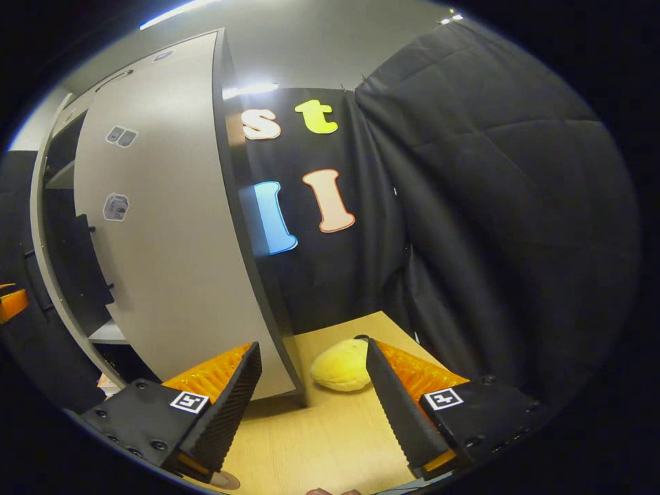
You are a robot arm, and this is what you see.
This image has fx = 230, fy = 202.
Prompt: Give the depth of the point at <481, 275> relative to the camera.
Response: Around 0.658 metres

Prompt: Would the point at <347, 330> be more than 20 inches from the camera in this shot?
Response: Yes

